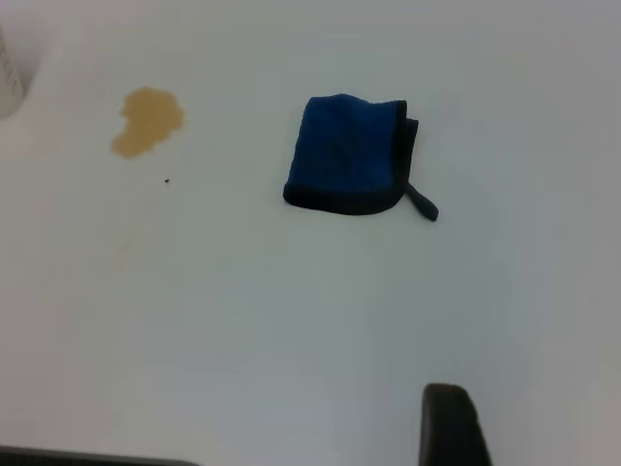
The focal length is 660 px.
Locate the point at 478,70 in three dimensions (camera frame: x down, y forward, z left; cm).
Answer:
(-16.2, 66.6, -16.7)

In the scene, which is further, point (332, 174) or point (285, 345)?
point (332, 174)

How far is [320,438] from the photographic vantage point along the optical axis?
0.469m

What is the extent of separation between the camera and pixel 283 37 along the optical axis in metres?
0.700

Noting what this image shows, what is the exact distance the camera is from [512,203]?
1.893ft

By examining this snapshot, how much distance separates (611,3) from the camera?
0.718 meters

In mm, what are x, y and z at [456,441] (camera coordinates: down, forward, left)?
(32, 101, -22)

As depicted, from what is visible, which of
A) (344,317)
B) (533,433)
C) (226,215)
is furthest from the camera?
(226,215)

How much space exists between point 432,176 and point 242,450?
0.288m

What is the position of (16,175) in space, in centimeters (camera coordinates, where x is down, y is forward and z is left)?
(-5.2, 60.7, 26.4)

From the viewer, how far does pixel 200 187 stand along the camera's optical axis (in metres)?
0.595

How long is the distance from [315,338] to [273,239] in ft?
0.324

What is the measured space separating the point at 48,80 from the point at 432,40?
1.278ft

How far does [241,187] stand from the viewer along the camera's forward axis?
594mm

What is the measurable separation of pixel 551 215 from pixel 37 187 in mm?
450

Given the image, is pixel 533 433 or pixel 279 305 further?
pixel 279 305

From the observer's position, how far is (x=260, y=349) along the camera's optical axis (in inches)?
19.97

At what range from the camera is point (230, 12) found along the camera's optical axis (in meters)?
0.723

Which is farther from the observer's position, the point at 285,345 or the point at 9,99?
the point at 9,99

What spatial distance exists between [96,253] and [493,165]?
35.5 cm

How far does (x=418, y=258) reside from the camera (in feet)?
1.799

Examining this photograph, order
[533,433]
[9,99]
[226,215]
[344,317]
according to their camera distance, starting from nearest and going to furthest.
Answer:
[533,433] < [344,317] < [226,215] < [9,99]

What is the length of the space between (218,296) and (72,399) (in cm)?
13.1
